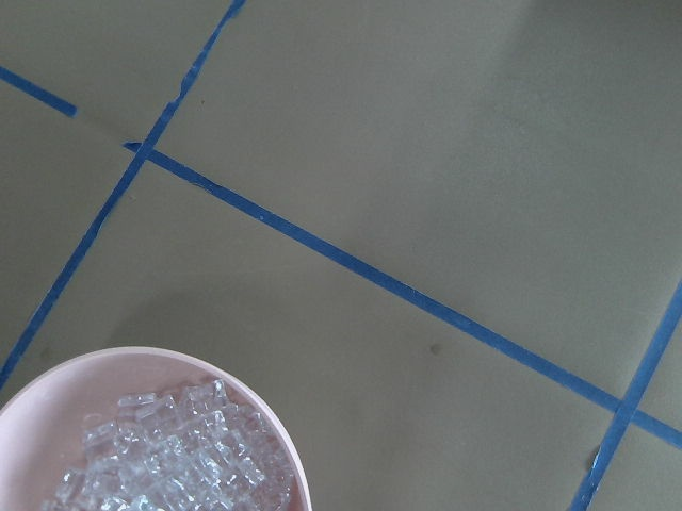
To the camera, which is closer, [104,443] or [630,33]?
[104,443]

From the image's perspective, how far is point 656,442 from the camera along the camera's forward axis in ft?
1.08

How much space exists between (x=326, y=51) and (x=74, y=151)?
0.728 ft

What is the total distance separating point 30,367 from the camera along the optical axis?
376 millimetres

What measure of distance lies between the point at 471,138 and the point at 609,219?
0.377 feet

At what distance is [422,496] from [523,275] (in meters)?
0.17

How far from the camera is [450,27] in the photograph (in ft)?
1.28

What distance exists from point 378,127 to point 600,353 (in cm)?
23.0

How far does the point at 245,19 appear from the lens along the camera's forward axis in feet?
1.34

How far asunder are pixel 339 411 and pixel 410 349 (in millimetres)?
67

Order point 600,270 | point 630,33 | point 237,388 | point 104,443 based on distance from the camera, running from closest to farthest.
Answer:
point 237,388
point 104,443
point 600,270
point 630,33

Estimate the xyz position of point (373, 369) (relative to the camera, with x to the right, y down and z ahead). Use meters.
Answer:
(0.022, 0.083, 0.354)

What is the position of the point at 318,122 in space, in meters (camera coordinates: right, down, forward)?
(-0.019, -0.103, 0.388)

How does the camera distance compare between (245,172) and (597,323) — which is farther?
(245,172)

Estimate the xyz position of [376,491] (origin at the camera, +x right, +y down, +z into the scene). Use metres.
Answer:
(0.024, 0.164, 0.340)

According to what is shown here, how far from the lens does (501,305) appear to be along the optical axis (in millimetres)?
353

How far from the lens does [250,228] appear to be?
379 millimetres

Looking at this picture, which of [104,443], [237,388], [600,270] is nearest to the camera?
[237,388]

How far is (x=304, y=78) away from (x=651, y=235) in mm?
285

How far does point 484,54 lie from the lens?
38.4cm

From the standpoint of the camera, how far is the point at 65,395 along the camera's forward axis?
30.1cm

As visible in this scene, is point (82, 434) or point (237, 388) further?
point (82, 434)

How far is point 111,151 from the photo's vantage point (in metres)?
0.40
